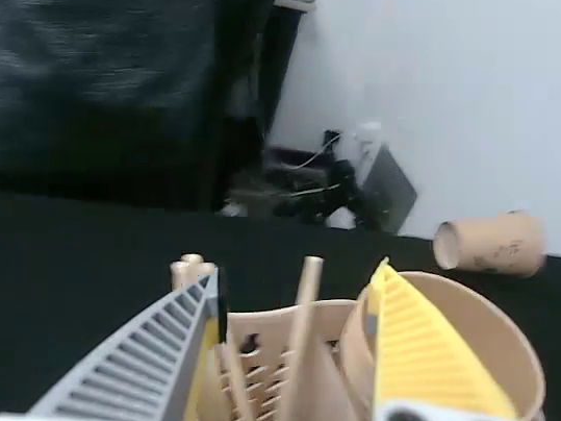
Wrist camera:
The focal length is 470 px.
Input: depth of pixel 391,31
Answer in a sentence.
Output: Pixel 391,31 lies at roughly 1.53 m from the camera.
Input: depth of pixel 382,82
Answer in a sentence.
Output: Pixel 382,82 lies at roughly 1.59 m from the camera.
Input: depth of pixel 365,16
Answer in a sentence.
Output: Pixel 365,16 lies at roughly 1.67 m from the camera.
Input: depth of pixel 49,346
Answer in a sentence.
Output: Pixel 49,346 lies at roughly 0.34 m from the camera.
Input: depth of pixel 156,244
Answer in a sentence.
Output: Pixel 156,244 lies at roughly 0.44 m from the camera.
Input: depth of pixel 399,242
Answer in a sentence.
Output: Pixel 399,242 lies at roughly 0.54 m from the camera.
Input: In the actual world, pixel 382,82 is how far from pixel 310,38? Answer in a sentence.
Output: Going straight from pixel 382,82 to pixel 310,38 covers 0.40 m.
Input: What is the depth value of pixel 310,38? Answer in a sentence.
Output: From the lens, pixel 310,38 is about 1.81 m away.
